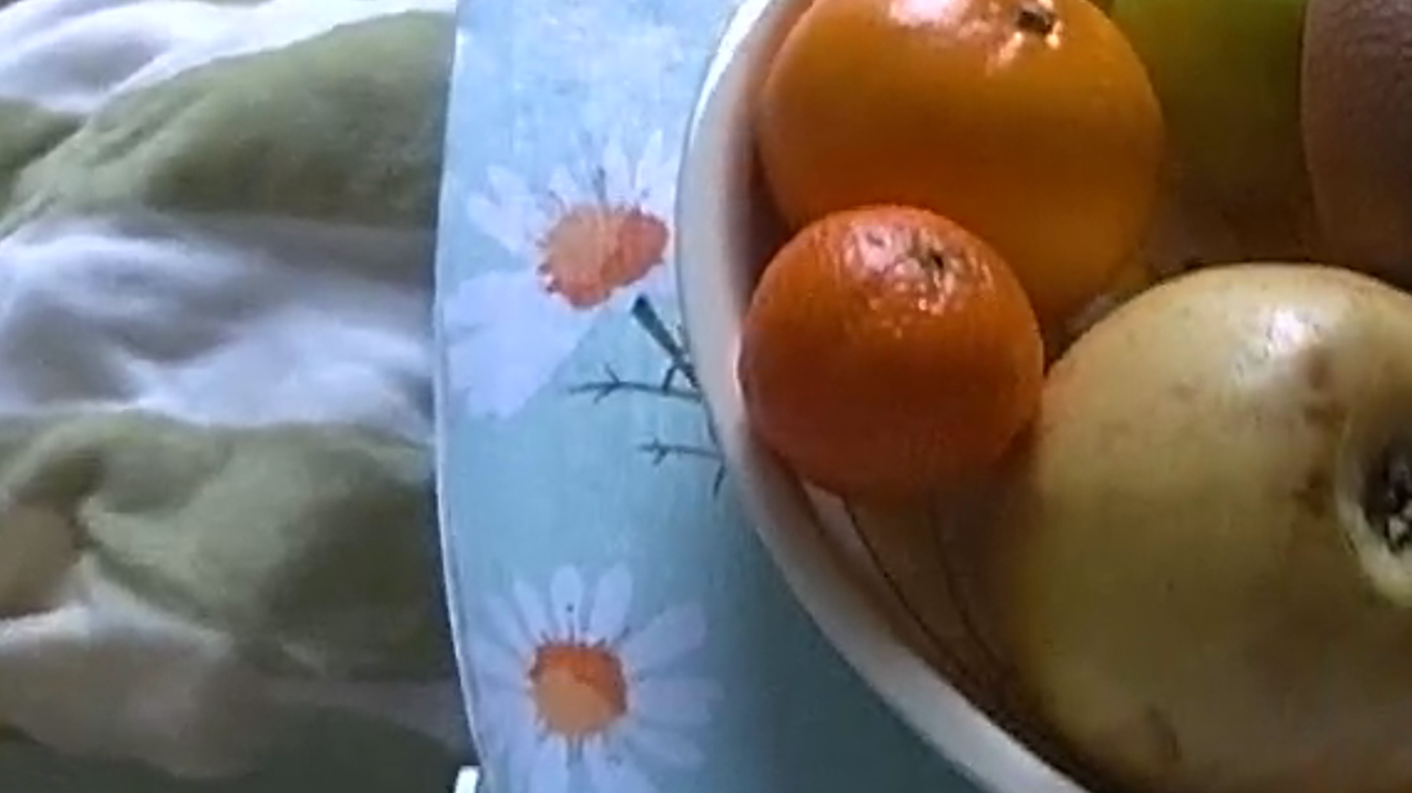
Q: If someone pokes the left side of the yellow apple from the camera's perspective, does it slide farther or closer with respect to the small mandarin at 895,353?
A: farther
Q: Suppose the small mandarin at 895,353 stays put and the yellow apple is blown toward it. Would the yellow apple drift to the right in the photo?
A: no
